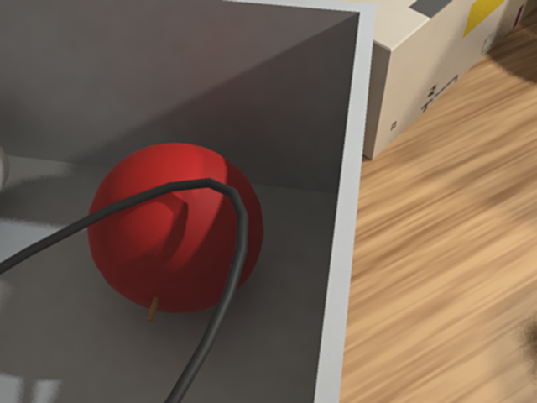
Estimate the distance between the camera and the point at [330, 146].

317 mm

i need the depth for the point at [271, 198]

345 mm

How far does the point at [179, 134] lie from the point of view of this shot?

328 mm

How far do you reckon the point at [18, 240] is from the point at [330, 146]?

167 mm

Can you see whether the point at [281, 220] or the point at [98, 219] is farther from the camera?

The point at [281, 220]

